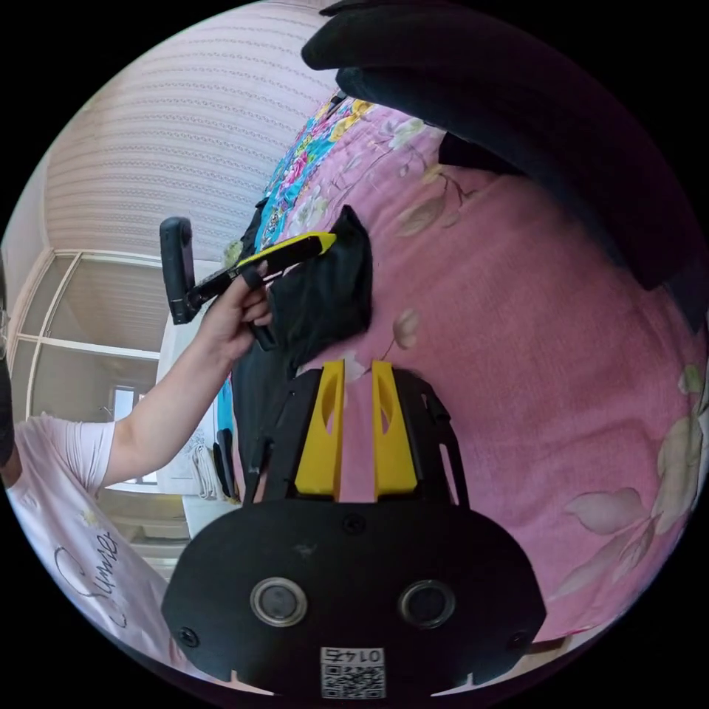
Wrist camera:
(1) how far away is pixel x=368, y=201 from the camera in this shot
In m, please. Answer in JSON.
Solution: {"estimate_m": 0.208}
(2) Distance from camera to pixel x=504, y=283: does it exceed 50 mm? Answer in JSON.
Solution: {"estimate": true}
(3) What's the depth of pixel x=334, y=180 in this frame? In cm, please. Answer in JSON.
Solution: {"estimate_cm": 28.4}
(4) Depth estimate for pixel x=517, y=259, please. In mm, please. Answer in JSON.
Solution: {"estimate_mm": 94}
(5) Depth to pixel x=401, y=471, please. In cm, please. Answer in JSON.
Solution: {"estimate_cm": 6.3}
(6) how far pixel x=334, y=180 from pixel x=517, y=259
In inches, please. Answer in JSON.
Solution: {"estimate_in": 13.7}
